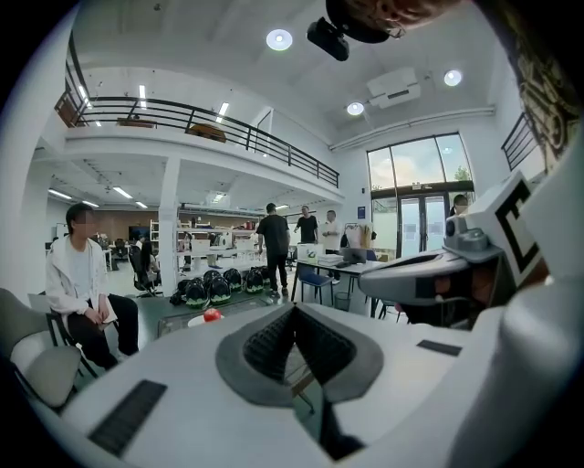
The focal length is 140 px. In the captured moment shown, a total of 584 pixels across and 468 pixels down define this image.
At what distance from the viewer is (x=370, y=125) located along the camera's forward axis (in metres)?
3.646

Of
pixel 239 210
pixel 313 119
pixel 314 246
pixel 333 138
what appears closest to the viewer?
pixel 314 246

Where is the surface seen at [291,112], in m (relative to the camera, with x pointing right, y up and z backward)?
(-0.040, 4.076, -3.706)

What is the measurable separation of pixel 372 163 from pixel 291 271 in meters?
4.960

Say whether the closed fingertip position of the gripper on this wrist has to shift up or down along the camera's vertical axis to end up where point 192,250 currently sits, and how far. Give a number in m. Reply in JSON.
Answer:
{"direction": "down", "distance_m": 0.211}

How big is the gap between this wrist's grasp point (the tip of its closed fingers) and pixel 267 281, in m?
2.860

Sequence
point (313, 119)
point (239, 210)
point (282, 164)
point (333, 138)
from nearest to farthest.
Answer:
point (239, 210)
point (282, 164)
point (313, 119)
point (333, 138)

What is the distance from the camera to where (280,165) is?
119.88 inches

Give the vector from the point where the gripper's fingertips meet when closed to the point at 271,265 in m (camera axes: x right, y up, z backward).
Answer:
(-0.420, -0.530, -2.510)

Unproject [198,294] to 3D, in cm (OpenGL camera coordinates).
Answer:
(-127.2, -80.2, -157.2)

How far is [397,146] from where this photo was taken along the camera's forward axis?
369.6 cm

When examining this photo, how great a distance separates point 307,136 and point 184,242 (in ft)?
15.898

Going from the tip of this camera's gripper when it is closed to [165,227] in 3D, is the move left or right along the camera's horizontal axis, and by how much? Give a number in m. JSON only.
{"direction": "left", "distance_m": 2.009}

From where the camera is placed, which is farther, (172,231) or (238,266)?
(238,266)

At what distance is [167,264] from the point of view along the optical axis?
1.718 metres

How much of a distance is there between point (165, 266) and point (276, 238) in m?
1.971

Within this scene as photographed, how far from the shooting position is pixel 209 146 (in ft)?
6.606

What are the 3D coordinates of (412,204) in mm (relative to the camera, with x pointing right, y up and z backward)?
(3849, 1000, -3554)

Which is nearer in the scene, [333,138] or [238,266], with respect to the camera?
[238,266]

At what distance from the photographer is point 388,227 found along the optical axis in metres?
4.145

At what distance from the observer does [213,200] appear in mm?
2411

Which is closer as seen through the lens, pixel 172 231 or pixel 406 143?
pixel 172 231

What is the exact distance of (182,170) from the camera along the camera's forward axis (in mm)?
2628

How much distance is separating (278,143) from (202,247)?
10.791ft

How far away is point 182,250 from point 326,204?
5.138 metres

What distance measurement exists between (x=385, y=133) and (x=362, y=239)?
3.853 m

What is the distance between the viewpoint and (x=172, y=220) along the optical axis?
5.858 feet
